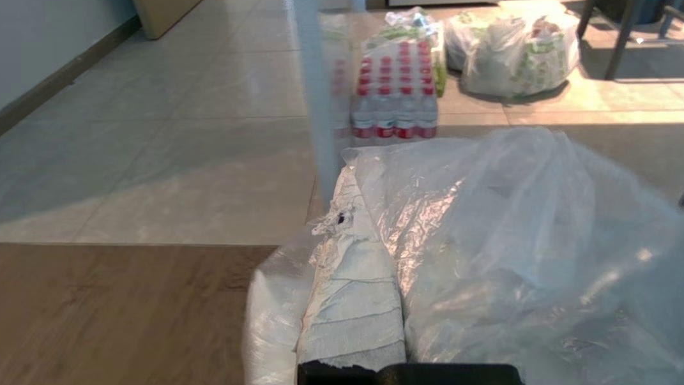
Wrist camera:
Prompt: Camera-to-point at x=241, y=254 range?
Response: approx. 1.01 meters

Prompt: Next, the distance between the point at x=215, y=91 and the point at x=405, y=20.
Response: approx. 0.90 meters

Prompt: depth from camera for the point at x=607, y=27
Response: approx. 2.04 meters

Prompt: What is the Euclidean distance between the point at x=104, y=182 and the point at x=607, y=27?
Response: approx. 2.36 meters

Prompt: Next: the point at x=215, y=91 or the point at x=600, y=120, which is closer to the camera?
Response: the point at x=600, y=120

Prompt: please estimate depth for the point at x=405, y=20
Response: approx. 1.85 meters

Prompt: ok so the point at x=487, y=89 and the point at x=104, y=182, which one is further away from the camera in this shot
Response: the point at x=487, y=89

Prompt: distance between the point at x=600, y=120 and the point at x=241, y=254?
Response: approx. 1.25 meters

